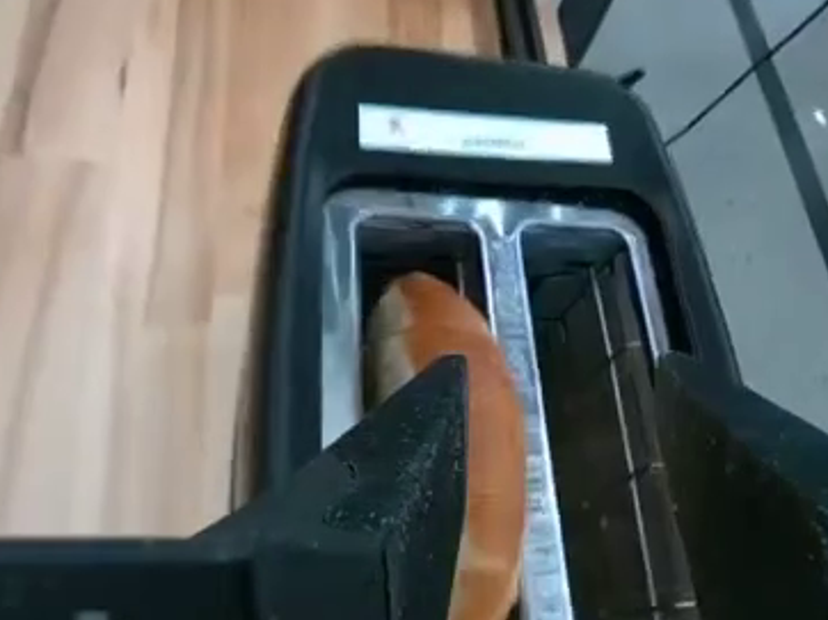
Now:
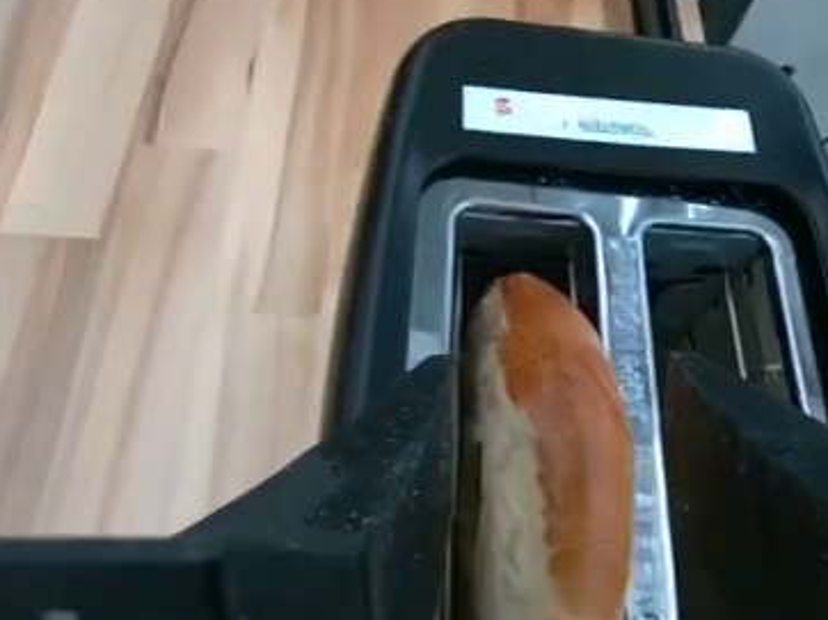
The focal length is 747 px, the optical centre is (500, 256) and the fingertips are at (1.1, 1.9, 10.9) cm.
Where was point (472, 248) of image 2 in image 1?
[370, 252]
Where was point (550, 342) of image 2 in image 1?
[447, 332]
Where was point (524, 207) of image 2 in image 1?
[417, 215]
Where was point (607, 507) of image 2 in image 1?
[504, 466]
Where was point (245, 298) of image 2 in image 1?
[132, 309]
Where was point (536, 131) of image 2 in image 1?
[424, 146]
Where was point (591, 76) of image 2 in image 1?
[470, 96]
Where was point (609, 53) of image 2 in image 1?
[485, 76]
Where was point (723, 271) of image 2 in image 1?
[589, 264]
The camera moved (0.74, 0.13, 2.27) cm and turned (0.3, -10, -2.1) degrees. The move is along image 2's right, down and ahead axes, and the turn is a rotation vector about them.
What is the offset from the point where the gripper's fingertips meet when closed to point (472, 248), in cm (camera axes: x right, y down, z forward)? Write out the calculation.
Same point in image 1: (370, 252)
Lens distortion: small
With the camera's turn undone = (370, 252) rotated by (-0.3, 10, 2.1) degrees = (502, 254)
Parallax in x = 502 - 472 = 30 px
Pixels from centre = 502 - 500 = 2 px
Depth = (focal length * move right - pixels from centre * move ahead) / parallax = (747 * 0.74 - 2 * 2.27) / 30 = (552.78 - 4.54) / 30 = 548.24 / 30 = 18.3 cm
Right of the camera = (x - centre x) * depth / focal length = (472 - 500) * 18.3 / 747 = -0.7 cm
Down from the camera = (y - centre y) * depth / focal length = (248 - 256) * 18.3 / 747 = -0.2 cm
From the fingertips = (right, down, depth) - fingertips = (-0.7, -0.2, 18.3) - (1.1, 1.9, 10.9) = (-1.8, -2.1, 7.4) cm
Would the fingertips close on that exact spot? no
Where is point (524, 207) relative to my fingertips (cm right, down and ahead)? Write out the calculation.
Same point in image 1: (417, 215)
Lens distortion: small
With the camera's turn undone = (417, 215) rotated by (-0.3, 10, 2.1) degrees = (549, 218)
Parallax in x = 549 - 524 = 25 px
Pixels from centre = 549 - 500 = 49 px
Depth = (focal length * move right - pixels from centre * move ahead) / parallax = (747 * 0.74 - 49 * 2.27) / 25 = (552.78 - 111.23) / 25 = 441.55 / 25 = 17.7 cm
Right of the camera = (x - centre x) * depth / focal length = (524 - 500) * 17.7 / 747 = 0.6 cm
Down from the camera = (y - centre y) * depth / focal length = (207 - 256) * 17.7 / 747 = -1.2 cm
From the fingertips = (right, down, depth) - fingertips = (0.6, -1.2, 17.7) - (1.1, 1.9, 10.9) = (-0.5, -3.1, 6.8) cm
Would the fingertips close on that exact spot? no
